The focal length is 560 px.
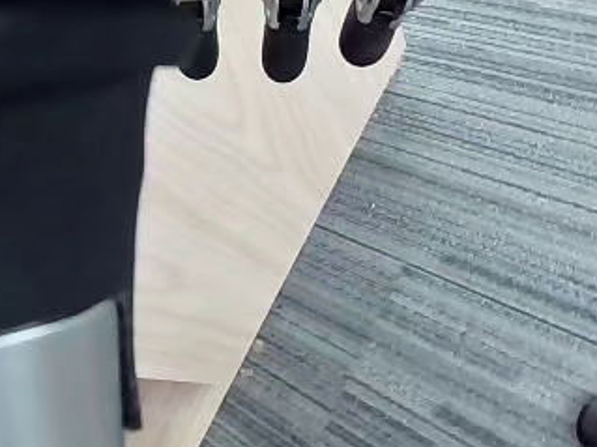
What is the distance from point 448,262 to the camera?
0.621 m

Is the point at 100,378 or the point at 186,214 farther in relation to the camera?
the point at 186,214

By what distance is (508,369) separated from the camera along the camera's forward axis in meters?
0.577

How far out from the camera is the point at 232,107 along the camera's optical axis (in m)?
0.421

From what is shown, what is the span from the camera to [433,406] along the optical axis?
58.7cm

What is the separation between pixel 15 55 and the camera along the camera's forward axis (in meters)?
0.041

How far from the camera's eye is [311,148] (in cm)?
57.6

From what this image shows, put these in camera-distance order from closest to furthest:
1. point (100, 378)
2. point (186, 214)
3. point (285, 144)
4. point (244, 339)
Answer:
point (100, 378) < point (186, 214) < point (285, 144) < point (244, 339)

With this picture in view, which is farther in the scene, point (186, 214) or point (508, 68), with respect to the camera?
point (508, 68)

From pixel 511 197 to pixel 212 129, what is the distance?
0.351 metres

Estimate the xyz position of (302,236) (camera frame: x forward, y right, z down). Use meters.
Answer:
(0.654, 0.003, 0.015)

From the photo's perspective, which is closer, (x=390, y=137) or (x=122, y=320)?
(x=122, y=320)

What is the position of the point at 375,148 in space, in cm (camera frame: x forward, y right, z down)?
(68.2, 8.7, -8.8)

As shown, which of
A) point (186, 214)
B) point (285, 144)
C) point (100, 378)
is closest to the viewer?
point (100, 378)

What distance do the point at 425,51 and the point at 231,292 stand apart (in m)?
0.374

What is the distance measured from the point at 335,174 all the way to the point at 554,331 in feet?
0.865

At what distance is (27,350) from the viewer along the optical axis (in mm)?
49

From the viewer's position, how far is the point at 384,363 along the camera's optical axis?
61.1cm

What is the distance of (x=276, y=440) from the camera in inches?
24.44

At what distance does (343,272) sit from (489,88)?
257 mm

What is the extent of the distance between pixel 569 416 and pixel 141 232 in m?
0.418

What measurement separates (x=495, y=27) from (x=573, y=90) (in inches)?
4.49

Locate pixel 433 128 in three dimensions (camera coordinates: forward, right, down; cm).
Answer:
(66.8, 14.8, -10.8)
